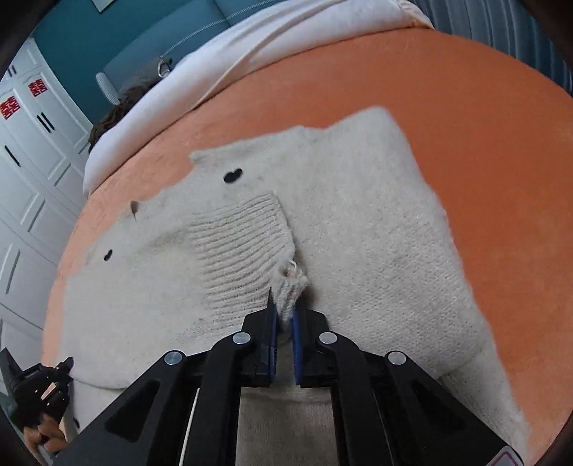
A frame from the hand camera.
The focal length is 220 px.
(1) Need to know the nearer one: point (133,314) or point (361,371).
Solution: Point (361,371).
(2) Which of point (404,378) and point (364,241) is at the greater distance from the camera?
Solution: Point (364,241).
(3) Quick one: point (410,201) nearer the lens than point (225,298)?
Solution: Yes.
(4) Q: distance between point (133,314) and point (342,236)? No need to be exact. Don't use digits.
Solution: Eighteen centimetres.
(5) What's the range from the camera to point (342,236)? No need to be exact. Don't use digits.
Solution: Eleven centimetres.
